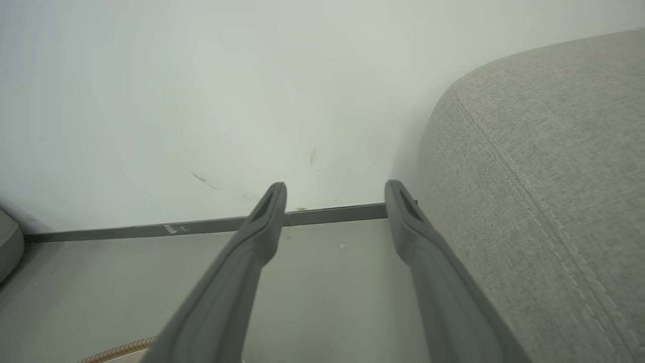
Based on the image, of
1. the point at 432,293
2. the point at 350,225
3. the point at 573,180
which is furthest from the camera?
the point at 350,225

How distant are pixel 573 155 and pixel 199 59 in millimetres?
429

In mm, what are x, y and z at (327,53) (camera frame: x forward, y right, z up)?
(337, 5, 170)

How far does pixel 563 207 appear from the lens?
0.12 meters

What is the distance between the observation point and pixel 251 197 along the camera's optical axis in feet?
1.84

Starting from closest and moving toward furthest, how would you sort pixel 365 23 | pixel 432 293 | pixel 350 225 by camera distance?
pixel 432 293 < pixel 365 23 < pixel 350 225

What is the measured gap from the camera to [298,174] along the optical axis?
19.52 inches

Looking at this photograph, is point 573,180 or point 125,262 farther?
point 125,262

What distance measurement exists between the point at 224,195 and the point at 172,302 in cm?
25.4

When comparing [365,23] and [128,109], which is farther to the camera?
[128,109]

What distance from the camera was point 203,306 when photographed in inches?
2.37

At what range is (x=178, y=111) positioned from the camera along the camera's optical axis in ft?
1.40

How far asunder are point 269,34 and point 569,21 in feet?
1.19

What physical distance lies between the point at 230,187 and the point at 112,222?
439 mm

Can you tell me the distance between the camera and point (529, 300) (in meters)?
0.12

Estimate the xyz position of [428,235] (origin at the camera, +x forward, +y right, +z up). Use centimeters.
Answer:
(8.1, 3.4, -1.9)

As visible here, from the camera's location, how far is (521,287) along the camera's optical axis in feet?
0.42

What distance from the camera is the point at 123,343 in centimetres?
47.4

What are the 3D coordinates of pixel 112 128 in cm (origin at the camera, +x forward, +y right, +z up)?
(46.8, -41.0, 9.6)

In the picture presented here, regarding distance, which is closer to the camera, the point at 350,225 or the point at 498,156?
the point at 498,156

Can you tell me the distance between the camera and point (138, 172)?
0.54 meters

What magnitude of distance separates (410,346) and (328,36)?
455mm

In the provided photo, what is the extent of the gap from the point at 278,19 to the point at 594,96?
12.70 inches
